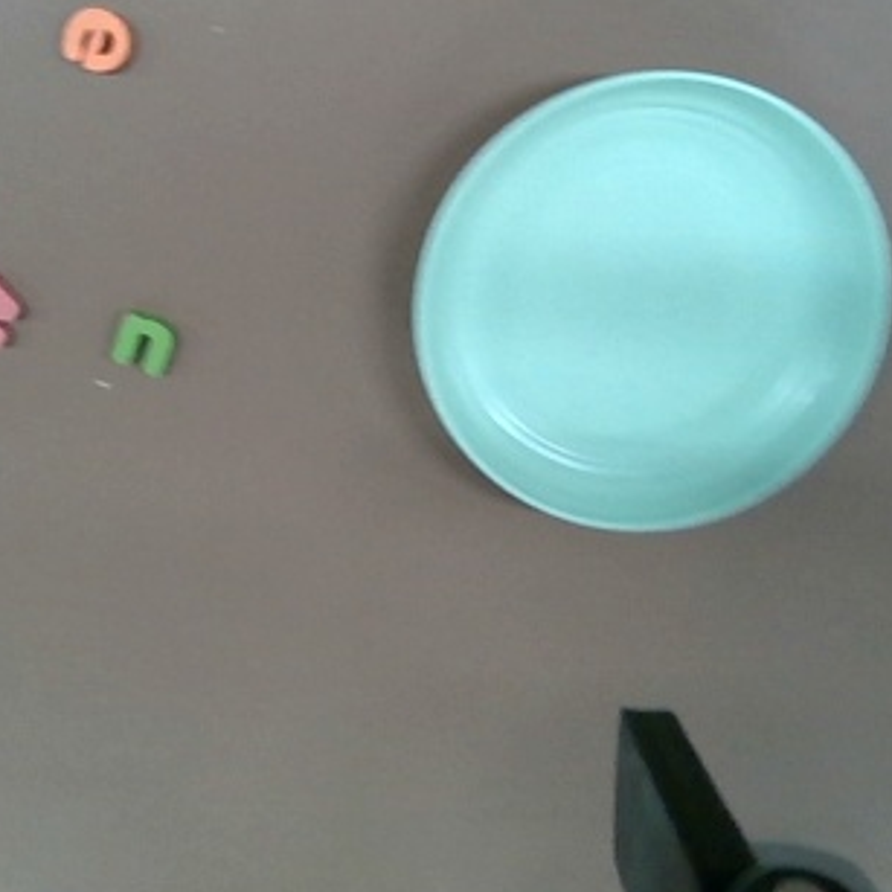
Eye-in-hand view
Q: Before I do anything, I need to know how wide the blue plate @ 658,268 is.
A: My estimate is 7.8 inches.
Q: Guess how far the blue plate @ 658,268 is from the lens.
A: 19.1 inches.
